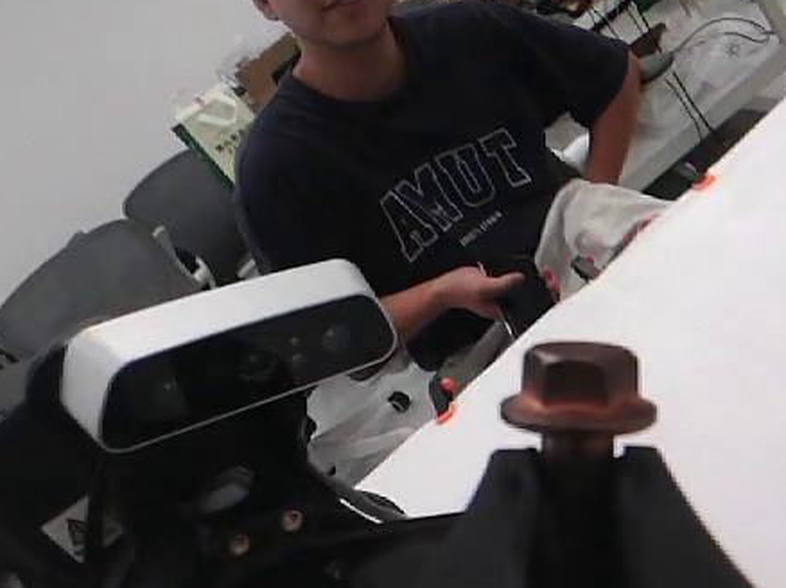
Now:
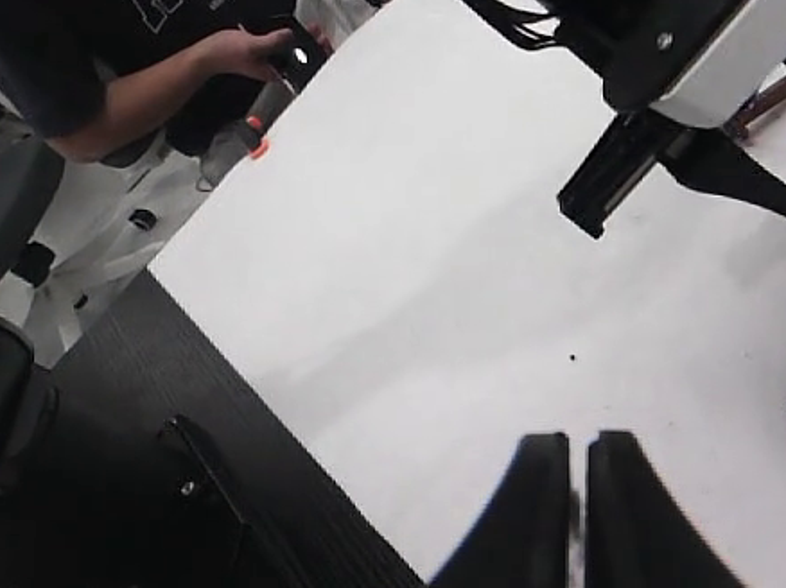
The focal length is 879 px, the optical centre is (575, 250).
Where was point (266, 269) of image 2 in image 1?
hidden
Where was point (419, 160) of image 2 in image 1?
hidden
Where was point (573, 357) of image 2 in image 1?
out of view
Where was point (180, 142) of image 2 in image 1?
[419, 359]
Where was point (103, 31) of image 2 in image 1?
[365, 257]
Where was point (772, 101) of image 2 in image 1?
out of view
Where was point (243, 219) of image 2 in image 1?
[410, 491]
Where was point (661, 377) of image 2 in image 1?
out of view
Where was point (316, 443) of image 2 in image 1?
out of view
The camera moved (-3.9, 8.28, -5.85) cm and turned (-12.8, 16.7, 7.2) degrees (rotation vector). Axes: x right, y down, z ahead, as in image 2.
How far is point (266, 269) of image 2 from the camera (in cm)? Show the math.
In image 1: hidden, so can't triangulate
Depth by eye ~ 60.8 cm
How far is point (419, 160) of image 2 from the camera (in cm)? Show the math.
In image 1: hidden, so can't triangulate
Depth by eye ~ 58.7 cm
